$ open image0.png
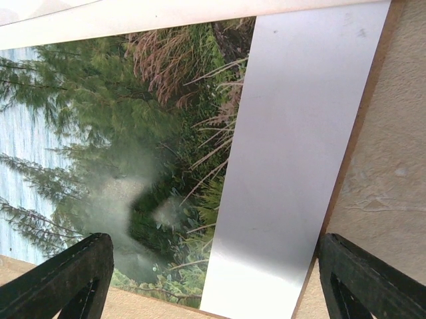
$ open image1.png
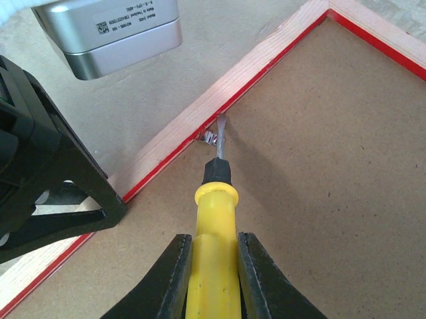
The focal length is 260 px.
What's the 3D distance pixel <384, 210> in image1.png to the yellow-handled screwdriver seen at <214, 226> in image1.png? 10.6cm.
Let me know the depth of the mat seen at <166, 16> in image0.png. 8.7cm.
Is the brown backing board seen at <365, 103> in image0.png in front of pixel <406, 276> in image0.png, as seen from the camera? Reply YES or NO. NO.
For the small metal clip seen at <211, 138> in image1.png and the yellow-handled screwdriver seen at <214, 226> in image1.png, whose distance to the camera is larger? The small metal clip.
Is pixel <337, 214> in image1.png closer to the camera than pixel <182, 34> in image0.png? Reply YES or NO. NO.
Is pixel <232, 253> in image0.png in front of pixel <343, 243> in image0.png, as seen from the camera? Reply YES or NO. NO.
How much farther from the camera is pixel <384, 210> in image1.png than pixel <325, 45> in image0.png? 6.2cm.
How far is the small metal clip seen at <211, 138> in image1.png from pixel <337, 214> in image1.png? 8.6cm.
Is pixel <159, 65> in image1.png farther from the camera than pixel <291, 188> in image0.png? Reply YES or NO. YES.
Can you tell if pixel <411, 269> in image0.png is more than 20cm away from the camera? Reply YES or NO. NO.
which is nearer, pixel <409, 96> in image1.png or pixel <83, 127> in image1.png Pixel <409, 96> in image1.png.
